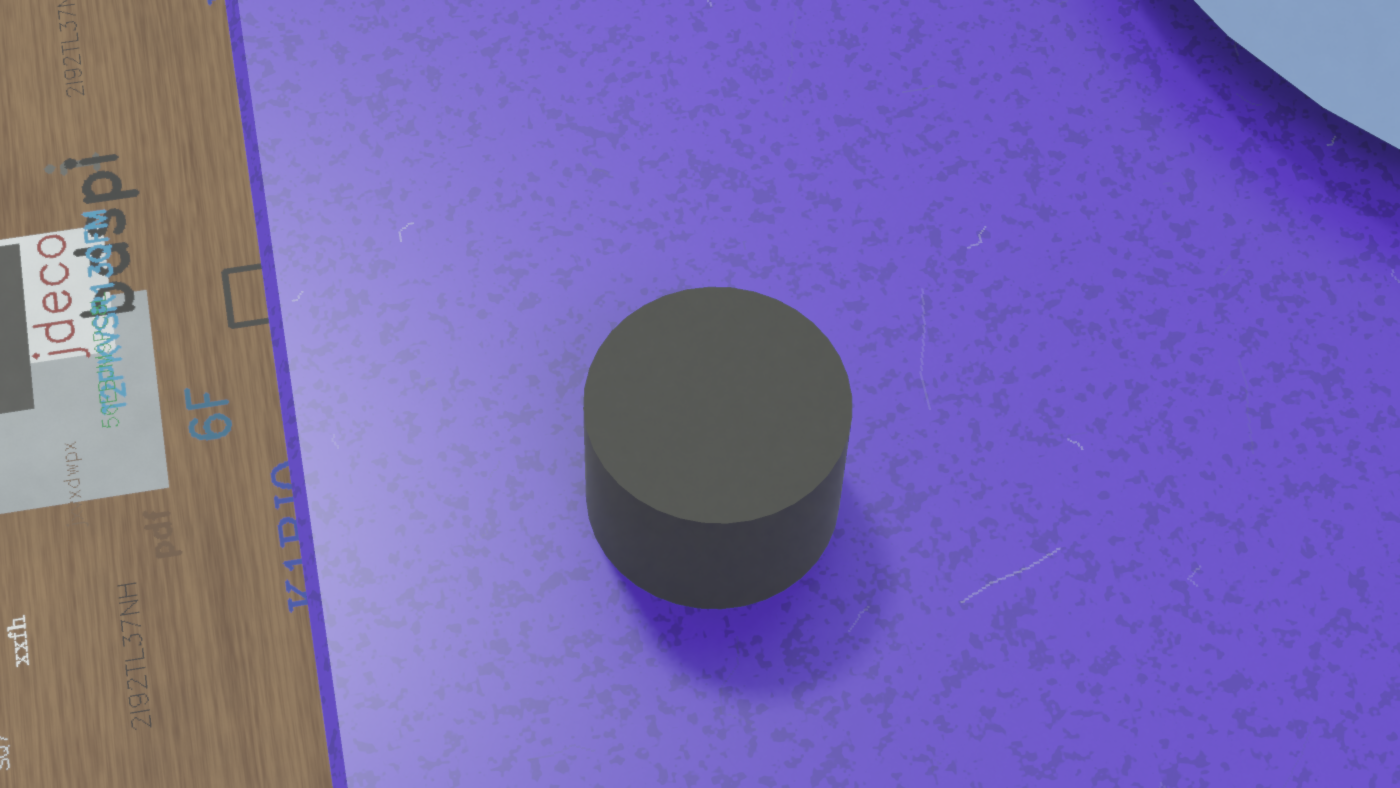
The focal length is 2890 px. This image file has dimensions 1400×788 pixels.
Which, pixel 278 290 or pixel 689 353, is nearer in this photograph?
pixel 689 353

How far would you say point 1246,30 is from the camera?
0.423 m

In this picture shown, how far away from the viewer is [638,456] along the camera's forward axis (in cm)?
37.3

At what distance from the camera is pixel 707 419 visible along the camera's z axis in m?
0.376

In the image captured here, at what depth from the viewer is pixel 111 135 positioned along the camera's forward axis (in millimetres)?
1554

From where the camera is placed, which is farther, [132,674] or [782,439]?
[132,674]

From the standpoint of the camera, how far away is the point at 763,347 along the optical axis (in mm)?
381

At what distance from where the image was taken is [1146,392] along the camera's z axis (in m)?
0.410

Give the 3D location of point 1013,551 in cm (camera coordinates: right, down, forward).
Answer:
(4.3, 2.2, 39.7)

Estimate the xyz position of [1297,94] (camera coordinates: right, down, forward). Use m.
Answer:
(0.090, -0.045, 0.435)

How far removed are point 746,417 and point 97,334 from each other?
3.817 feet

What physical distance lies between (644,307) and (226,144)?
1.201 meters

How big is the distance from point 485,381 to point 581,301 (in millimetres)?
19

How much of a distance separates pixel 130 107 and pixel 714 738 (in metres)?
1.237

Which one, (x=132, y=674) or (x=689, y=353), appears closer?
(x=689, y=353)

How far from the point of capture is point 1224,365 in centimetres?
41.2

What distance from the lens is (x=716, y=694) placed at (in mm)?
386
